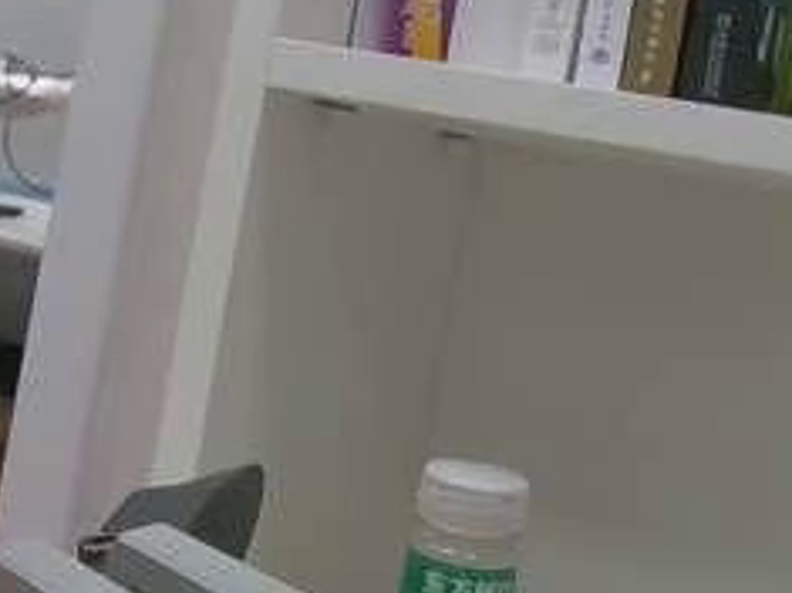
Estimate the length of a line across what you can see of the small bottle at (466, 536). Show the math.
True size ≈ 3.8 cm
Edges: (414, 530), (521, 544)
Size in the image = √((521 - 414)² + (544 - 530)²) = 108 px
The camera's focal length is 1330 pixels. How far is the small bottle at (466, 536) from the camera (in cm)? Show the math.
Distance = focal length × true size / size in the image = 1330 × 3.8 / 108 = 46.8 cm
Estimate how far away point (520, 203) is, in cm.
69.5
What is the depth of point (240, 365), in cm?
49.7
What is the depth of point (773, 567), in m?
0.65
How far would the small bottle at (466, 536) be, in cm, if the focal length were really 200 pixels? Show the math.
Distance = focal length × true size / size in the image = 200 × 3.8 / 108 = 7.0 cm
